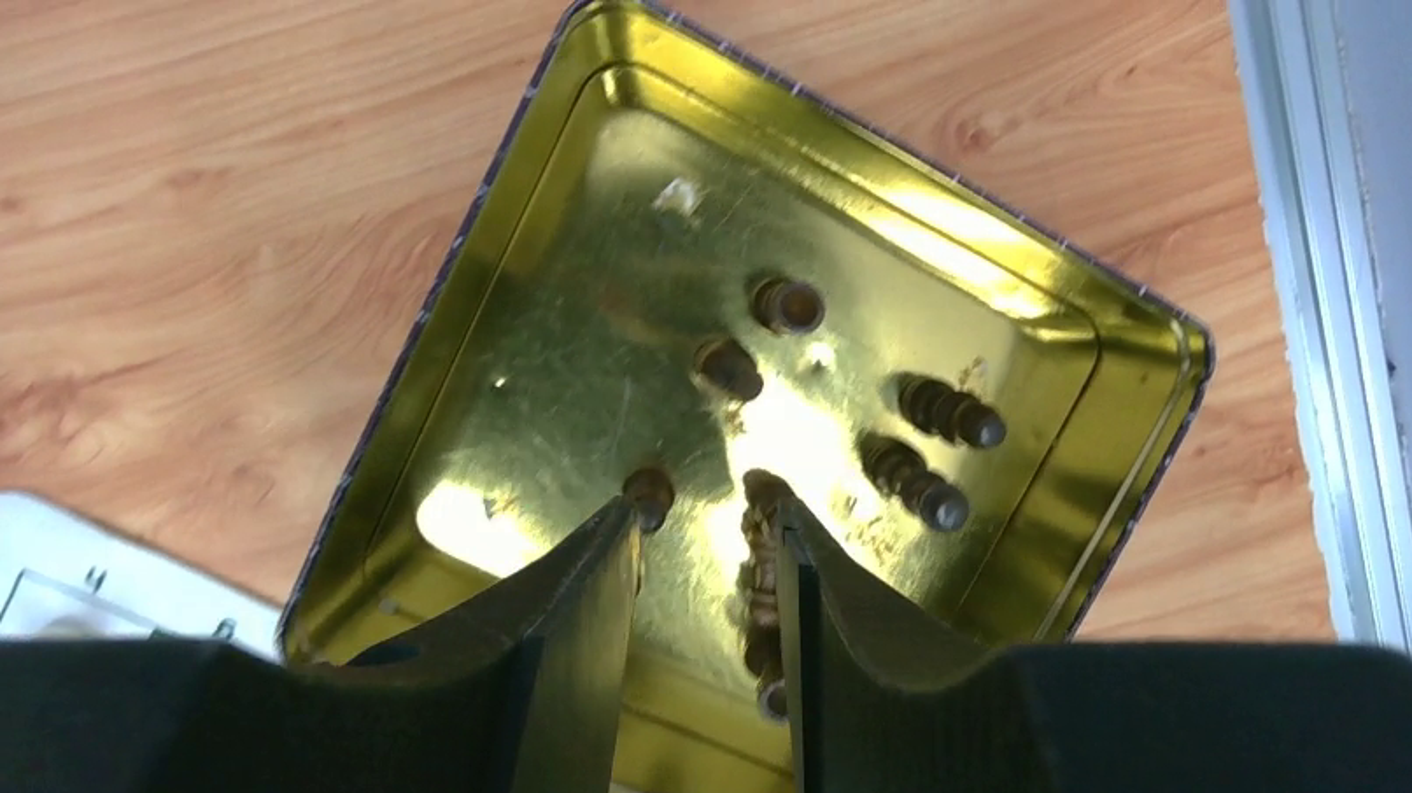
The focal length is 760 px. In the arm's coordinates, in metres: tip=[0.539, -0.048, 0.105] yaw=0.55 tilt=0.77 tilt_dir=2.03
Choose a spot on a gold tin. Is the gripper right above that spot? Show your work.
Gold tin: pixel (684, 182)
Spot straight below the gripper: (695, 457)
Error right in the picture ≈ -0.004 m
Error up in the picture ≈ 0.078 m
Picture right, in the arm's axes = (cos(yaw), sin(yaw)) = (cos(0.55), sin(0.55)) = (0.853, 0.523)
Picture up, in the arm's axes = (-sin(yaw), cos(yaw)) = (-0.523, 0.853)
Move = error right × picture right + error up × picture up = -0.004 × (0.853, 0.523) + 0.078 × (-0.523, 0.853) = (-0.044, 0.064) m
Target = tip + move = (0.539, -0.048) + (-0.044, 0.064) = (0.495, 0.016) m
Distance to move = √((-0.044)² + 0.064²) = 0.078 m
Lined up (within 0.02 m)? 0.078 ≥ 0.02, so no
